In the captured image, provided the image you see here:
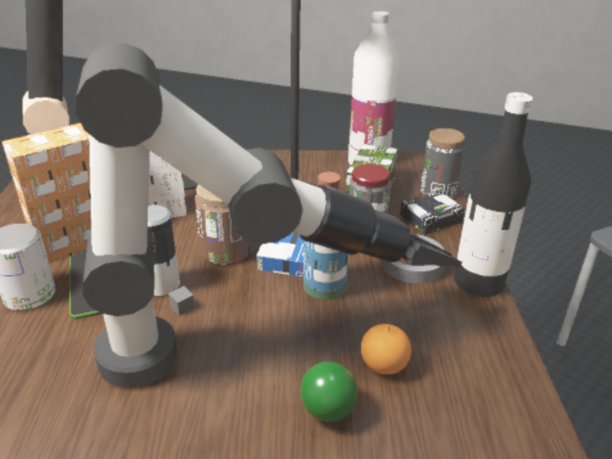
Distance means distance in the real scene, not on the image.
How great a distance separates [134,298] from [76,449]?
0.588ft

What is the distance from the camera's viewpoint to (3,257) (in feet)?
2.511

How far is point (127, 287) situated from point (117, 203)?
0.337 feet

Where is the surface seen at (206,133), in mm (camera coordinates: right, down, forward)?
(-103, -99, 580)

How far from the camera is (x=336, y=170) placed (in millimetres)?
1198

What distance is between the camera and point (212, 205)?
0.859 meters

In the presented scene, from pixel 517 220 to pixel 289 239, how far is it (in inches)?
13.69

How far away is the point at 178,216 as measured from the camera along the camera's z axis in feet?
3.410

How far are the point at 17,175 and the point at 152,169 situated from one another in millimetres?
221

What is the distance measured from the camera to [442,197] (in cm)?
104.9

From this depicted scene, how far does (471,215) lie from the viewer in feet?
2.684

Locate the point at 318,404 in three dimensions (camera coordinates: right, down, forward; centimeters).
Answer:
(1.3, 19.5, 64.3)

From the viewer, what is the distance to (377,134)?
1.153 meters

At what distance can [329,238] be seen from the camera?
669 millimetres

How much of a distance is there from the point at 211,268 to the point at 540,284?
1.791 m

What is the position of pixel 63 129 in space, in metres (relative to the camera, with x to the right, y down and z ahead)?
(-0.385, -0.159, 0.886)

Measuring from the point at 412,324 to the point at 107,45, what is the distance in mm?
539

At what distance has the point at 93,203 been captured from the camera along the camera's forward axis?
1.976 feet
